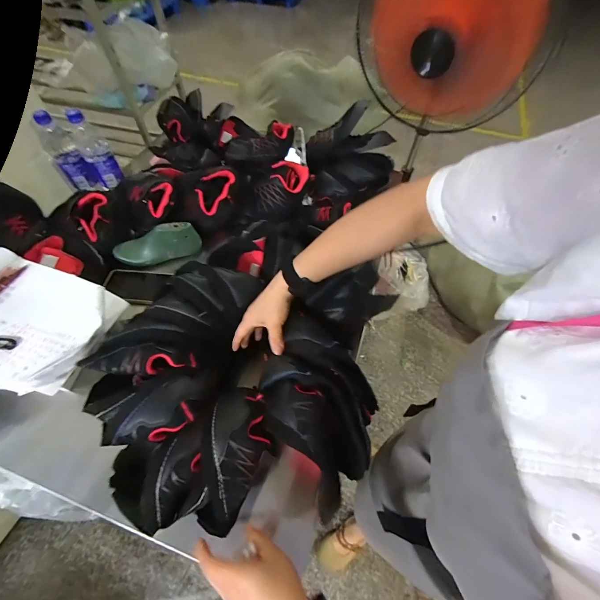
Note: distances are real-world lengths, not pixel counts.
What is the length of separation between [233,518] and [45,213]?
793 millimetres

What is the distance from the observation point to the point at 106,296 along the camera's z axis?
0.563 m

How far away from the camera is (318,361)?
0.410 m

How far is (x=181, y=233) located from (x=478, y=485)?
0.675 meters

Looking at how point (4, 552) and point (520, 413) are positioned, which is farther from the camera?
point (4, 552)

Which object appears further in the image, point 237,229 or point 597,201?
point 237,229

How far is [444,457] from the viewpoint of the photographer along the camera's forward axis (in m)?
0.256

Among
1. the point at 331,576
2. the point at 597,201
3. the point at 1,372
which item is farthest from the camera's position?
the point at 331,576

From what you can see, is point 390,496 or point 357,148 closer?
point 390,496

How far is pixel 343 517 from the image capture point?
1.074 meters

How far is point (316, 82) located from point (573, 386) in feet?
5.805

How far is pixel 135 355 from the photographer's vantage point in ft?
1.405

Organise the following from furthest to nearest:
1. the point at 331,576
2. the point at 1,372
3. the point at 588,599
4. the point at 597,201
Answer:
1. the point at 331,576
2. the point at 1,372
3. the point at 597,201
4. the point at 588,599

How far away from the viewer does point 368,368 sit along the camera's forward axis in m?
1.375

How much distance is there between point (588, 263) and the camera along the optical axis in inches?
7.56

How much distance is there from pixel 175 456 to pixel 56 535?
3.746 ft

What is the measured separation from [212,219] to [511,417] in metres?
0.690

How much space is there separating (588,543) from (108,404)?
19.83 inches

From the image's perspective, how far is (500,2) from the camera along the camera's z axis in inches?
28.05

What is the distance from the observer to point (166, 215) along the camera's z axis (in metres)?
0.697

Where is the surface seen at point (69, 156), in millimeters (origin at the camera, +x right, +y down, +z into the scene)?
(-547, -341, 710)

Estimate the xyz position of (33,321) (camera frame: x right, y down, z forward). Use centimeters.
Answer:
(-45.9, 3.7, 51.6)

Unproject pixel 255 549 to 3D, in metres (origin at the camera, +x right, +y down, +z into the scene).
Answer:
(-0.050, 0.282, 0.339)
